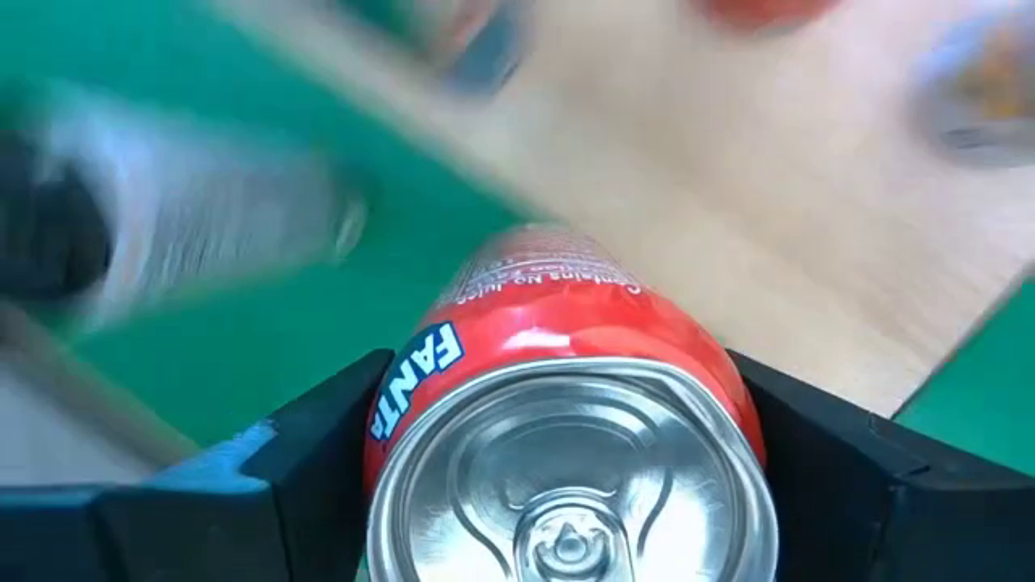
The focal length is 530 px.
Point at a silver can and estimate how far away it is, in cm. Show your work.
Pixel: (573, 474)
Endpoints: (384, 469), (760, 469)
Apparent size = 760 - 384 = 376 px
True size: about 5.6 cm
Depth = focal length * true size / apparent size = 530 * 5.6 / 376 = 7.9 cm
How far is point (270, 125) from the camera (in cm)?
28.4
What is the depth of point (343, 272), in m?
0.29
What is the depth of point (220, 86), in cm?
28.5
